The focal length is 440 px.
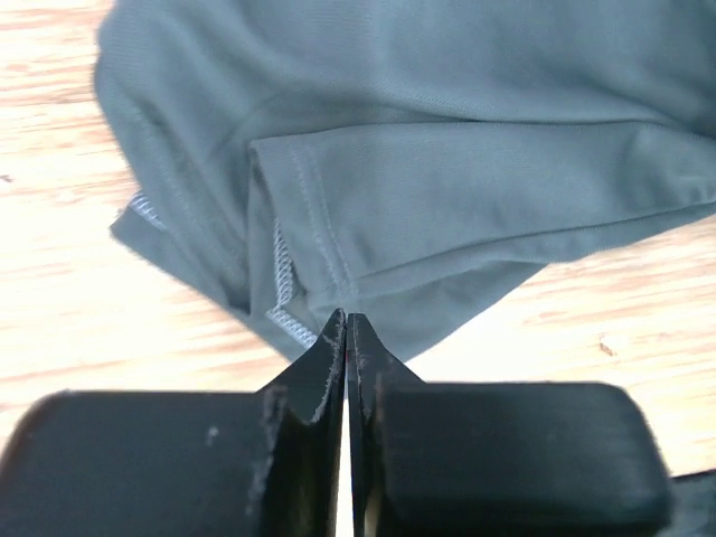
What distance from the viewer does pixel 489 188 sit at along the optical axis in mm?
203

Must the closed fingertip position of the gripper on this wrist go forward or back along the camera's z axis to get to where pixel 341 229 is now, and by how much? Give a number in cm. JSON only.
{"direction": "forward", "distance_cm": 4.9}

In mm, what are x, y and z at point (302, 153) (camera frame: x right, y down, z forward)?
(-25, -51, 191)

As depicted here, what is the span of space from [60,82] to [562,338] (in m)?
0.259

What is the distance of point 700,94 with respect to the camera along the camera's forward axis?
0.209m

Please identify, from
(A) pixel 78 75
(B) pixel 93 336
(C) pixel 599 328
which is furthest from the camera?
(C) pixel 599 328

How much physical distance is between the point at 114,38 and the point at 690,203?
0.905 feet

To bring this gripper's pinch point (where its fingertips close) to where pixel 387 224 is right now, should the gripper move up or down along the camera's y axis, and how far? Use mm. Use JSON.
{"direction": "up", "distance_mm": 39}

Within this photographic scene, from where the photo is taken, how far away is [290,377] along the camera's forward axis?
0.300 feet

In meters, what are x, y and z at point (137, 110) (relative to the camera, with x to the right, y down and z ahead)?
(-0.093, -0.067, 0.181)

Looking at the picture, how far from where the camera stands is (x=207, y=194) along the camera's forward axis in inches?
7.53

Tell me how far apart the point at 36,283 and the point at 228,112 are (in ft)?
0.373

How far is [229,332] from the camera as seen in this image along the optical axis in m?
0.207

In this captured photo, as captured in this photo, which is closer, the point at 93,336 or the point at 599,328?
the point at 93,336

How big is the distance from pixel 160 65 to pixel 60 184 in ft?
0.216

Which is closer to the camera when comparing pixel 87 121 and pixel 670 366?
pixel 87 121

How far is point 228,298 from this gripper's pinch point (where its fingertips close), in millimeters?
75

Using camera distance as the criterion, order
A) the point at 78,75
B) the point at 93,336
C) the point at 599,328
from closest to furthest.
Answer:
1. the point at 78,75
2. the point at 93,336
3. the point at 599,328

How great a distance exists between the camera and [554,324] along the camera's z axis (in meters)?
0.226

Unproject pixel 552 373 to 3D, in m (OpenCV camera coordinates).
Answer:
(0.102, 0.054, 0.232)

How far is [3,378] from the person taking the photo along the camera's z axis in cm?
19.9

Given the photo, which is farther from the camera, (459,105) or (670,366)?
(670,366)

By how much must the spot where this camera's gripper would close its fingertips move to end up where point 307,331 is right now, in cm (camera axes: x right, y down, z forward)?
(-2.1, 1.0, 5.8)

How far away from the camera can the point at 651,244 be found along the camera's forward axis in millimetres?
223

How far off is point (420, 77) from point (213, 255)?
0.121 metres

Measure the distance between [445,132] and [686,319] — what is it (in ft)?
0.551

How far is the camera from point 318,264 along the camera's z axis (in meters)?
0.197
